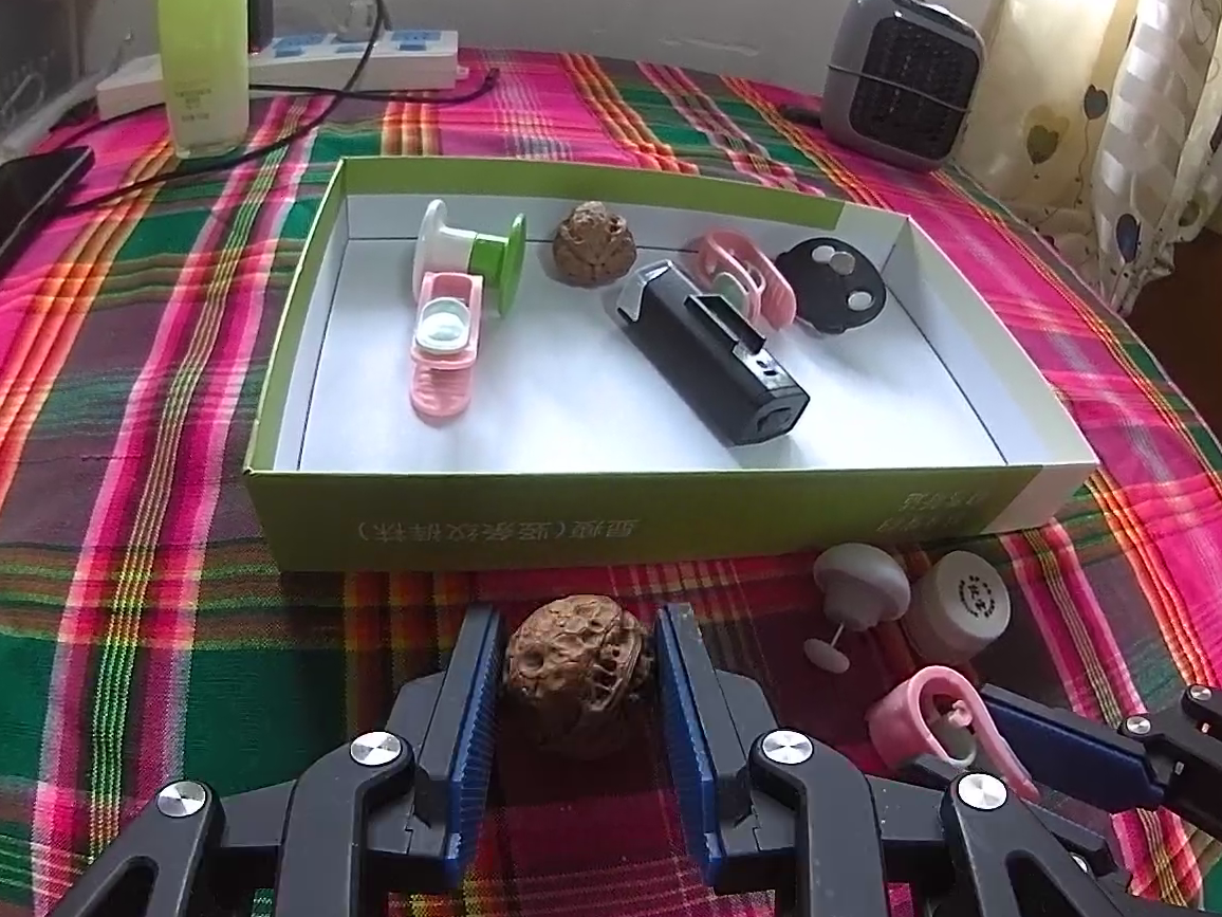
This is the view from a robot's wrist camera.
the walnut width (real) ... 2.4 centimeters
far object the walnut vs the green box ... the green box
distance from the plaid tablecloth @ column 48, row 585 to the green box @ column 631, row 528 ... 14.9 centimeters
